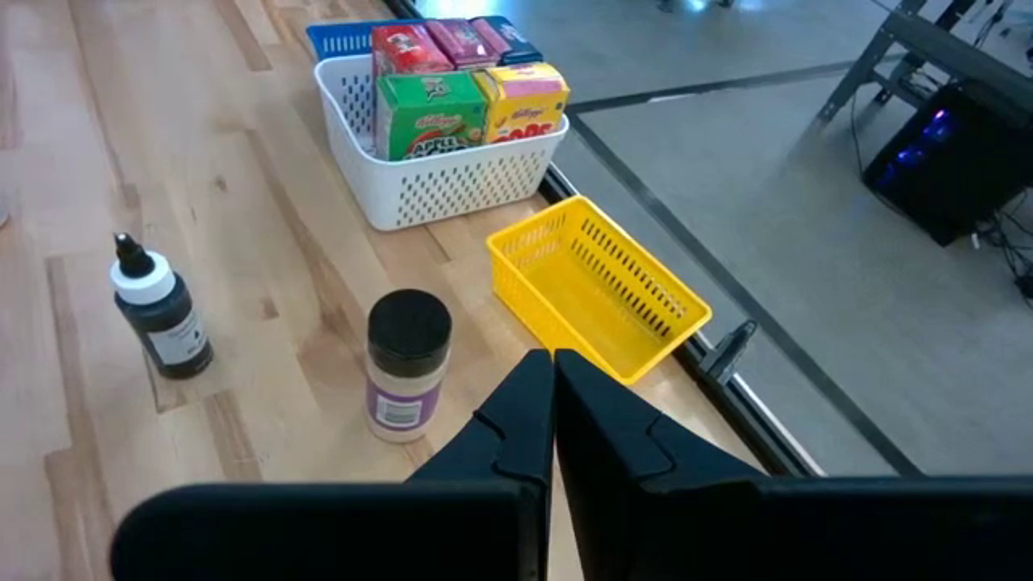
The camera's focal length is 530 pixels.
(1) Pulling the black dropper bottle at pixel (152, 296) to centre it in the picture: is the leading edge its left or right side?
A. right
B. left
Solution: A.
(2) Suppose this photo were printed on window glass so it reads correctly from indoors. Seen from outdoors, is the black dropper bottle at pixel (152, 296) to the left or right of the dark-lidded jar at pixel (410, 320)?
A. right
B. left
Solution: A.
